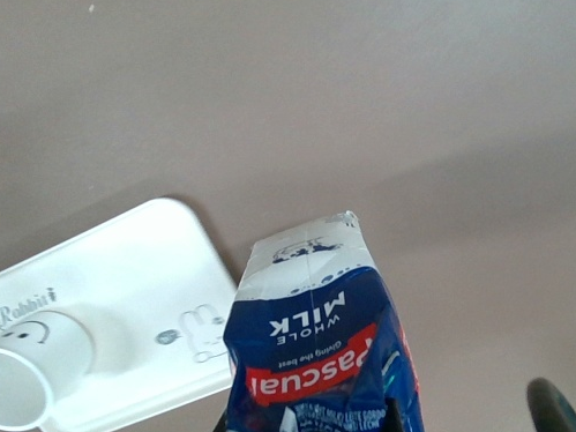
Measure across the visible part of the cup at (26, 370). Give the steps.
Real size ≈ 9.2 cm
Opposite edges: (4, 330), (50, 412)
Size in pixels = √((50 − 4)² + (412 − 330)²) = 94 px
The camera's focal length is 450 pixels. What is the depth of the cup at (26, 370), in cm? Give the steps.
Distance = focal length × real size / size in pixels = 450 × 9.2 / 94 = 44.0 cm
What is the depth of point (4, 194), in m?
0.442
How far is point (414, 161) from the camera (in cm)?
41.9
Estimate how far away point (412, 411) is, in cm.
14.2
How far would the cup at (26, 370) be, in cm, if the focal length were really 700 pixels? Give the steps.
Distance = focal length × real size / size in pixels = 700 × 9.2 / 94 = 68.5 cm
